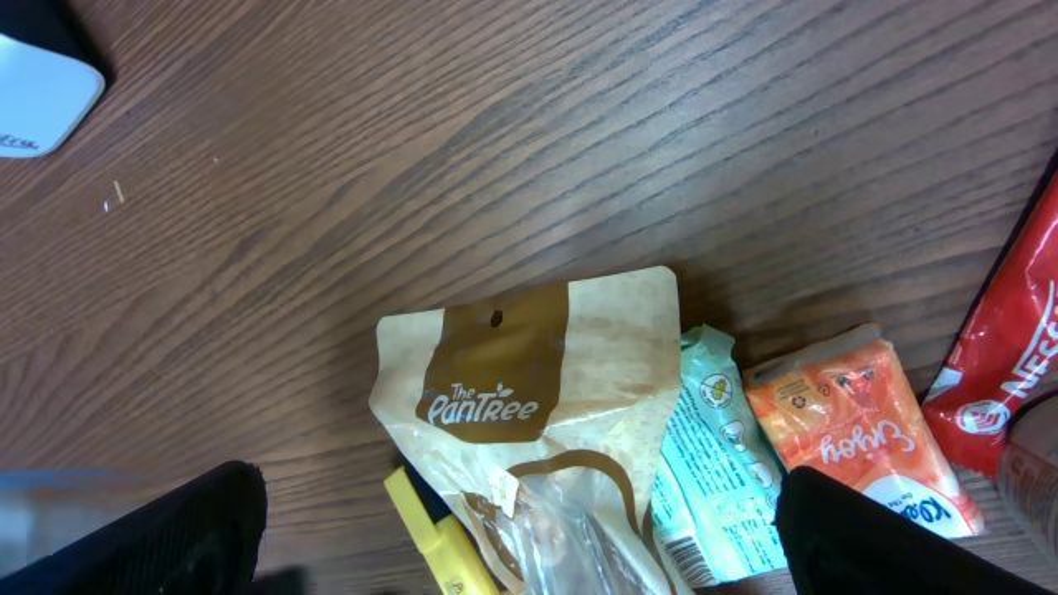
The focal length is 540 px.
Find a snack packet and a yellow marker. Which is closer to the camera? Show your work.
Snack packet: pixel (526, 387), depth ~ 20.2 cm
Yellow marker: pixel (442, 542), depth ~ 26.0 cm
Depths: 20.2 < 26.0
Closer to the camera: snack packet
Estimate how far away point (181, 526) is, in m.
0.073
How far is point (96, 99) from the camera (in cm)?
29.9
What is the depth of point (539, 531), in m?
0.227
